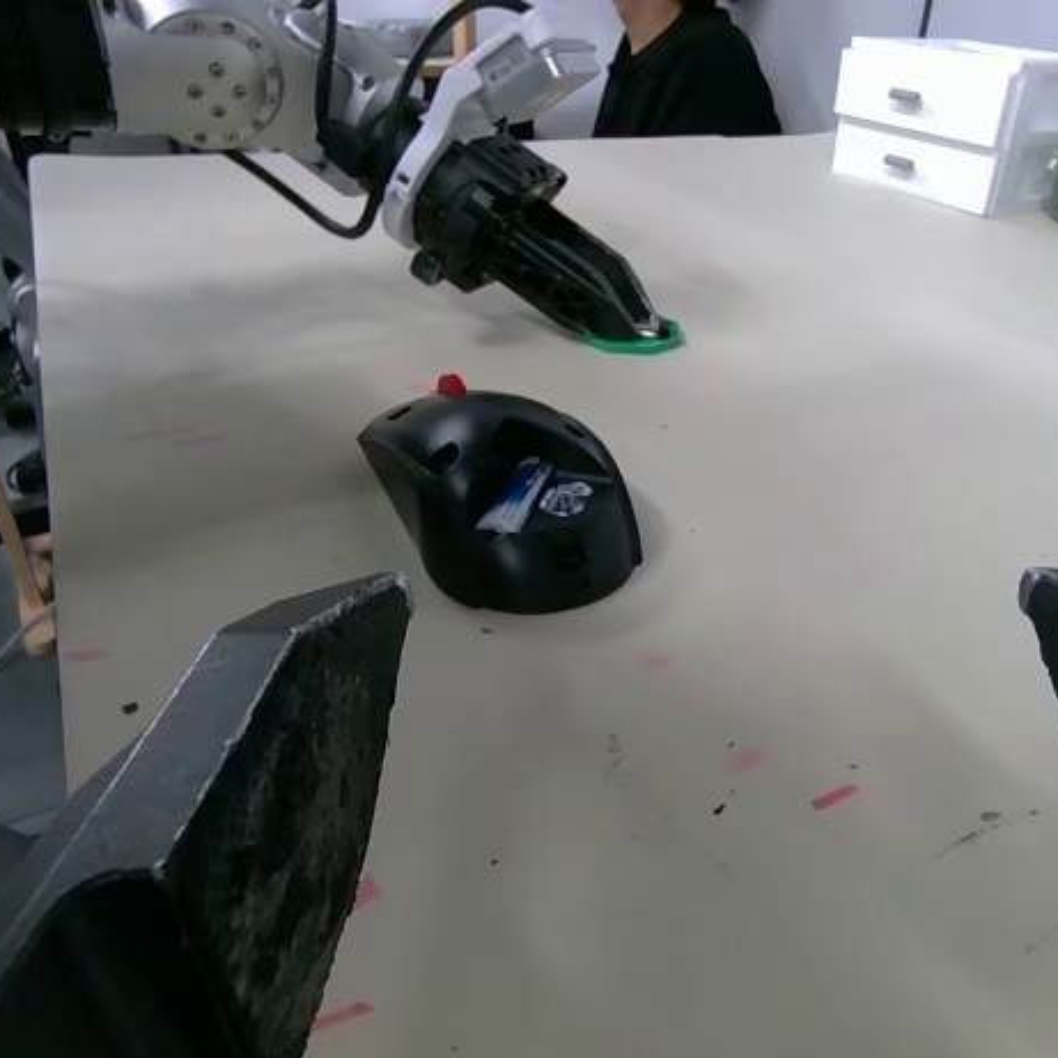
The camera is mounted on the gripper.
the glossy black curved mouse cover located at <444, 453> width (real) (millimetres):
59
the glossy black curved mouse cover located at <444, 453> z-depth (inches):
9.7
